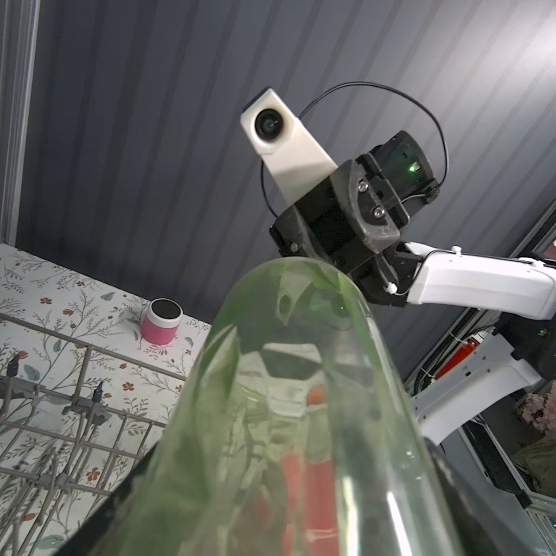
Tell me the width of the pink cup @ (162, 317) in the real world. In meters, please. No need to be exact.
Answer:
The pink cup @ (162, 317): about 0.06 meters.
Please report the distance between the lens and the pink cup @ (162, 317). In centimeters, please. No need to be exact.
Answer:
Roughly 56 centimeters from the viewpoint.
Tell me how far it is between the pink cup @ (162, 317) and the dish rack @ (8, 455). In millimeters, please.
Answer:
Roughly 256 millimeters.
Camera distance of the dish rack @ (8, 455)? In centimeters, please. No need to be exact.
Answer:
Approximately 35 centimeters.
